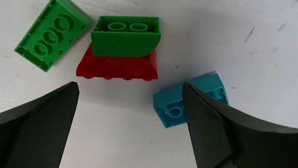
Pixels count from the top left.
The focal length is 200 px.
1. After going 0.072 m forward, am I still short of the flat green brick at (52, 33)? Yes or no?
No.
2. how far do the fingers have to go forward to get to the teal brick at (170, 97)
0.9 cm along the approach axis.
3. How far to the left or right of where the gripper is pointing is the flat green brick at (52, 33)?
Roughly 6.3 cm left.
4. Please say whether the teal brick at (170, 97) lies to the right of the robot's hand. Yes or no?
Yes.
